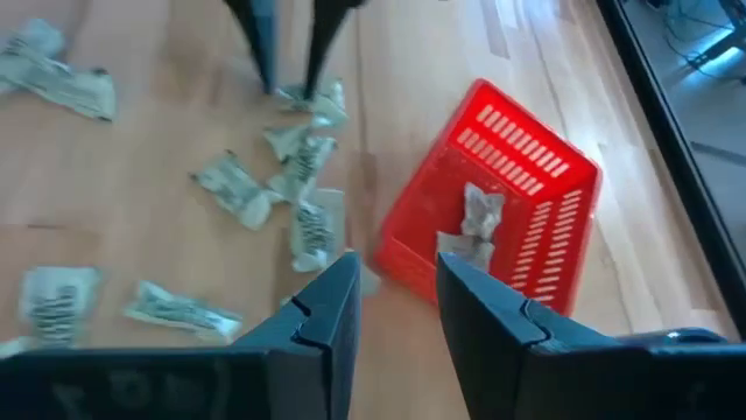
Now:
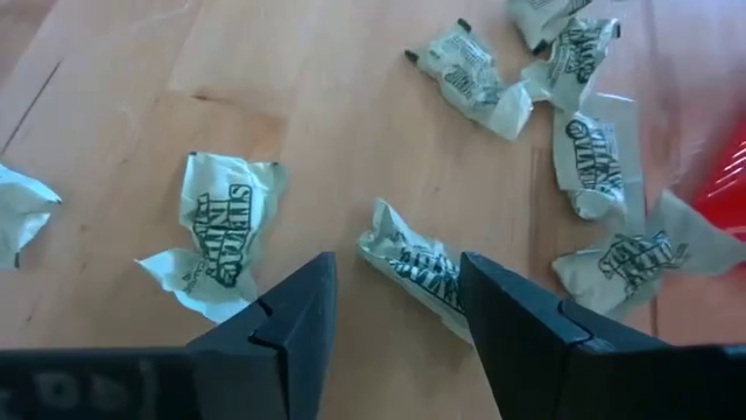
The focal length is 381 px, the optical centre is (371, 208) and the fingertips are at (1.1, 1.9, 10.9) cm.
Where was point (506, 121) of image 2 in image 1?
[253, 219]
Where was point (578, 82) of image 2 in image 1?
[304, 184]
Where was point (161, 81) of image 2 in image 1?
out of view
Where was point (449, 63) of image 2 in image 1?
[218, 183]
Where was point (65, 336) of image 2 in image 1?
out of view
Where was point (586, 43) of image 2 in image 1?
[310, 159]
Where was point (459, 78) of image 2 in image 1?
[225, 193]
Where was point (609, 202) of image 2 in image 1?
[315, 260]
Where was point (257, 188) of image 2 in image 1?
[80, 286]
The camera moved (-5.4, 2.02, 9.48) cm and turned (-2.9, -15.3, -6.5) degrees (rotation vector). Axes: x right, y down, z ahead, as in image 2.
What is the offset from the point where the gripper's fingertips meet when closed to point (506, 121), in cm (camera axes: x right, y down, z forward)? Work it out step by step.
Same point in image 1: (253, 219)
Lens distortion: small
Corrected for the turn = (253, 219) rotated by (2.9, 15.3, 6.5) degrees = (359, 192)
Shift in x = 359 - 506 = -147 px
Pixels from centre = 359 - 371 = -12 px
Depth = (focal length * move right - pixels from centre * move ahead) / shift = (381 * (-5.4) - (-12) * 9.48) / (-147) = (-2057.4 - (-113.76)) / (-147) = -1943.64 / (-147) = 13.2 cm
Right of the camera = (x - centre x) * depth / focal length = (506 - 371) * 13.2 / 381 = 4.7 cm
Down from the camera = (y - centre y) * depth / focal length = (121 - 208) * 13.2 / 381 = -3.0 cm
From the fingertips = (right, down, depth) - fingertips = (4.7, -3.0, 13.2) - (1.1, 1.9, 10.9) = (3.6, -4.9, 2.3) cm
Between the fingers? no
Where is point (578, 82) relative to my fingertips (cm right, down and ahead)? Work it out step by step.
Same point in image 1: (304, 184)
Lens distortion: small
Corrected for the turn = (304, 184) rotated by (2.9, 15.3, 6.5) degrees = (410, 163)
Shift in x = 410 - 578 = -168 px
Pixels from centre = 410 - 371 = 39 px
Depth = (focal length * move right - pixels from centre * move ahead) / shift = (381 * (-5.4) - 39 * 9.48) / (-168) = (-2057.4 - 369.72) / (-168) = -2427.12 / (-168) = 14.4 cm
Right of the camera: about 7.9 cm
Down from the camera: about -4.9 cm
From the fingertips = (right, down, depth) - fingertips = (7.9, -4.9, 14.4) - (1.1, 1.9, 10.9) = (6.8, -6.8, 3.5) cm
Between the fingers? no
